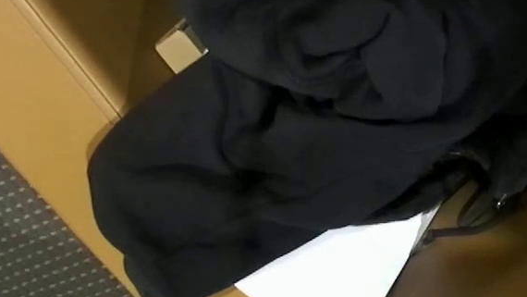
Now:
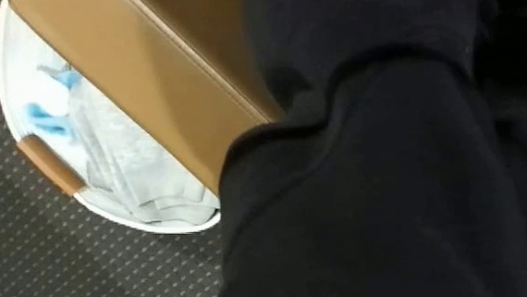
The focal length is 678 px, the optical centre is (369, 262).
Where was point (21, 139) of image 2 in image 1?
out of view
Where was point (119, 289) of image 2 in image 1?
out of view
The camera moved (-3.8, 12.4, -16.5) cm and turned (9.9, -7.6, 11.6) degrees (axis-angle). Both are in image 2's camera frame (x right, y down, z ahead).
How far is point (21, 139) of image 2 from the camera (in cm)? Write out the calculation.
In image 1: out of view, so can't triangulate
Depth by eye ≈ 104.1 cm
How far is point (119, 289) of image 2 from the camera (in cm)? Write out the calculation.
In image 1: out of view, so can't triangulate
Depth by eye ≈ 150.8 cm
